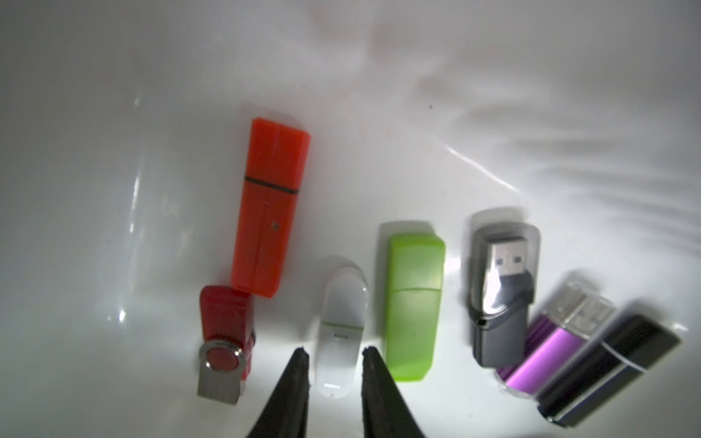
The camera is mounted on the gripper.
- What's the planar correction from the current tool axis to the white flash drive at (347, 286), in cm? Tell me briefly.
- Go 0.1 centimeters right and 2.7 centimeters up.
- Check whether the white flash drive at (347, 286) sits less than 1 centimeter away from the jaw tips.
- No.
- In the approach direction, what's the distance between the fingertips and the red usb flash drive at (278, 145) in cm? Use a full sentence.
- The remaining forward travel before the fingers are even with the red usb flash drive at (278, 145) is 1.2 centimeters.
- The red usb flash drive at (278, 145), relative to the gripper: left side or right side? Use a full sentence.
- Relative to my fingers, the red usb flash drive at (278, 145) is on my left.
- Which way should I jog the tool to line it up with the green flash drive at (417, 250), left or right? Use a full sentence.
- The side of the gripper that the green flash drive at (417, 250) is on is the right.
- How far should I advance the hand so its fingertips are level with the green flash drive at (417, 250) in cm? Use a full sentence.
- Depth-wise, along the approach, the green flash drive at (417, 250) lies in front of the fingers by 0.7 centimeters.
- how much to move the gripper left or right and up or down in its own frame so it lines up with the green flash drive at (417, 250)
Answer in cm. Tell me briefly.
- Move 2.5 centimeters right and 4.2 centimeters up.
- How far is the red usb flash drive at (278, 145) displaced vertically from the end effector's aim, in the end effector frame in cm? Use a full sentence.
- The gripper's vertical error to the red usb flash drive at (278, 145), expressed in its own frame, is 7.4 centimeters up.
